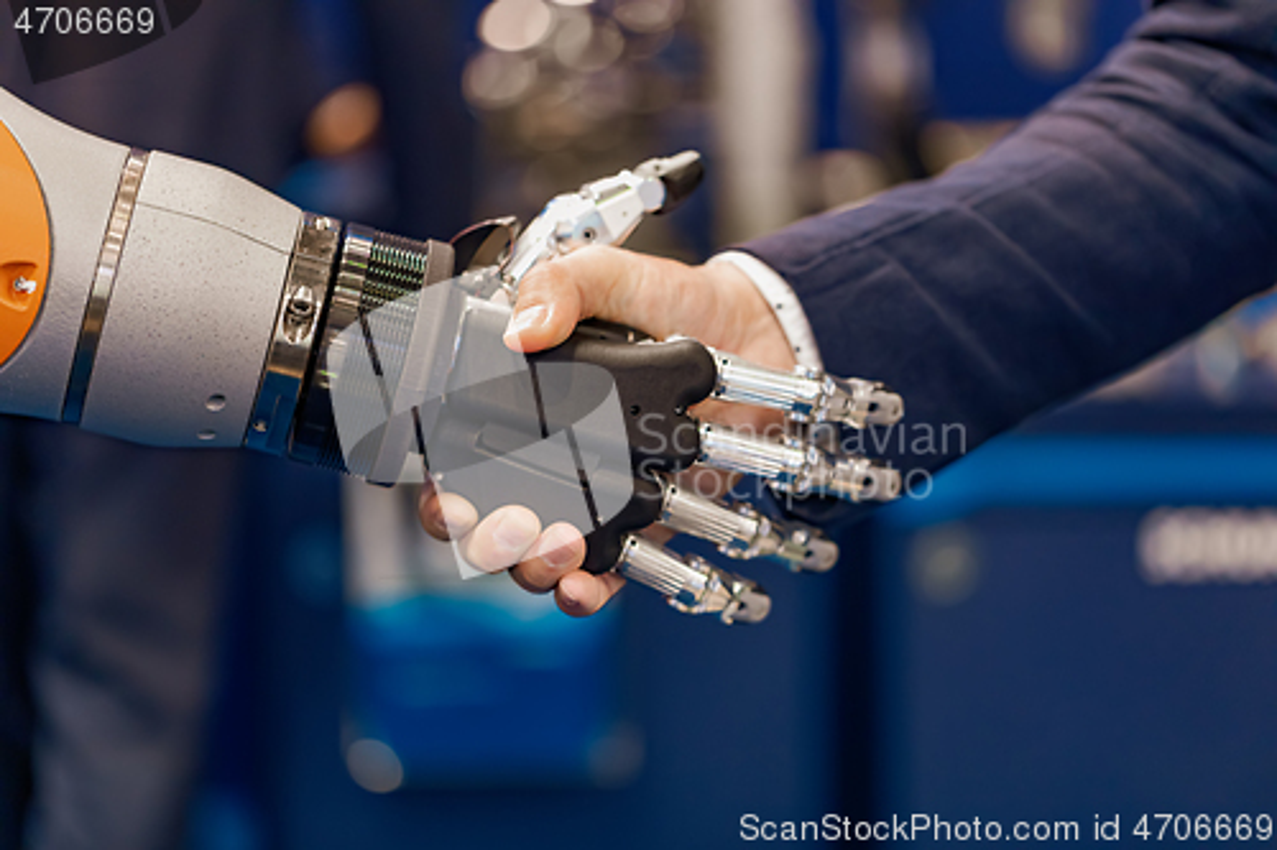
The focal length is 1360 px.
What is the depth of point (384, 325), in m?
0.590
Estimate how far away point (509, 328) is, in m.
0.604
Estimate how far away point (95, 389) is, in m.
0.563
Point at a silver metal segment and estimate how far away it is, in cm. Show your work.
Position in the image: (103, 287)
Edge pixels: (70, 422), (136, 149)
Span in pixels = sqrt((136 - 70)^2 + (422 - 149)^2) = 281 px
Real span ≈ 11.5 cm
Distance from the camera = focal length * real span / span in pixels = 1360 * 11.5 / 281 = 55.7 cm
